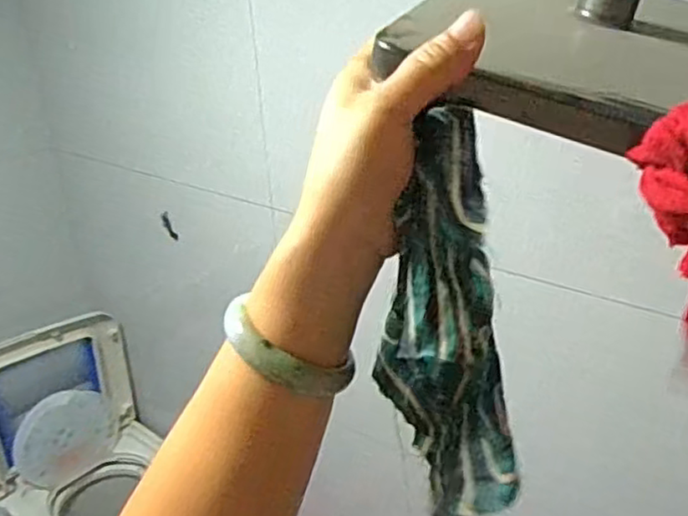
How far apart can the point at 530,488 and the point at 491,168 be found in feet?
4.197

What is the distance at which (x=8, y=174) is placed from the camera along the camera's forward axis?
140.1 cm

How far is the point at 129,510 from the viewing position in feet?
1.162

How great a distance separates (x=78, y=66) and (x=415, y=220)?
1.406 meters

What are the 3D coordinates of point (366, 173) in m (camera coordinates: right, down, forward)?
(0.010, -0.038, 0.297)

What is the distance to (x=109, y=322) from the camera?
1766mm

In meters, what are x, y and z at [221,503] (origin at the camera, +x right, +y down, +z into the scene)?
(-0.062, 0.124, 0.340)

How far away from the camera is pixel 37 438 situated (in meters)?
1.682

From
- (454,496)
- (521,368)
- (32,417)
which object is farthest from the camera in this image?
(521,368)

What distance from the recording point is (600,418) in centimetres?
199.5

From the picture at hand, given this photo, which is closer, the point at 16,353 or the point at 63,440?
the point at 16,353

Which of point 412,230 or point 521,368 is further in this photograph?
point 521,368

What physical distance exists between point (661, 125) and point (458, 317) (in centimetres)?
11.8

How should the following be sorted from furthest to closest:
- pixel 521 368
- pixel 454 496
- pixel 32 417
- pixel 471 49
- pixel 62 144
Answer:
pixel 521 368
pixel 32 417
pixel 62 144
pixel 454 496
pixel 471 49

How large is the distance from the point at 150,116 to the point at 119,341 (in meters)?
0.609

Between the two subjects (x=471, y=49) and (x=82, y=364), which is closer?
(x=471, y=49)

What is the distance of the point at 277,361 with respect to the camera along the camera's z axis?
31.9cm

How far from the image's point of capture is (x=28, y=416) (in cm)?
164.4

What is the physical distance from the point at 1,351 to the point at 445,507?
1500 millimetres

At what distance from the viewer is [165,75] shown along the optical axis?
1.689 m

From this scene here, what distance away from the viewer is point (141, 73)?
5.508ft

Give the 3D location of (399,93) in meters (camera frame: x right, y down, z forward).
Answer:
(0.024, -0.072, 0.288)

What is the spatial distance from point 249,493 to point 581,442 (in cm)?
191.6
